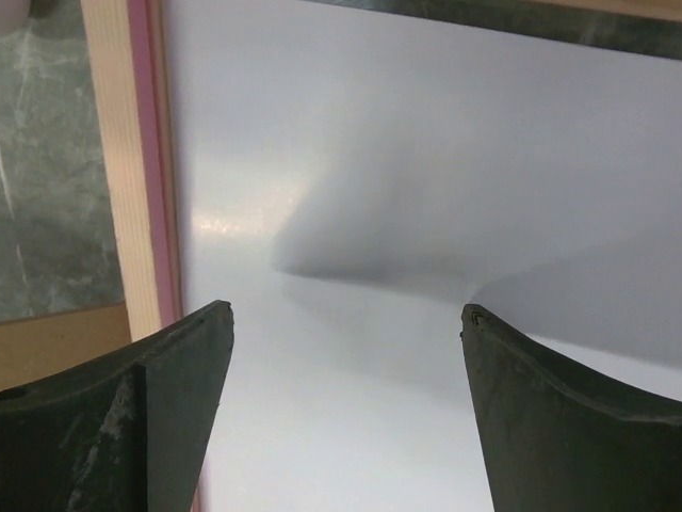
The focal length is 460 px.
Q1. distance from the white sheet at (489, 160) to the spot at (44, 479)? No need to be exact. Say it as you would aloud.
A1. Twelve centimetres.

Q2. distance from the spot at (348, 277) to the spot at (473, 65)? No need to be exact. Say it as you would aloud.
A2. Eight centimetres.

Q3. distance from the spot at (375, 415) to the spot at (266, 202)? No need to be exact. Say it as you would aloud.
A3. Ten centimetres.

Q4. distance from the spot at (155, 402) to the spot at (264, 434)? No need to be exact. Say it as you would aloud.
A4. Thirteen centimetres.

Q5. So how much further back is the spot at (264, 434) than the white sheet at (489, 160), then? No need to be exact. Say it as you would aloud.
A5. Eight centimetres.

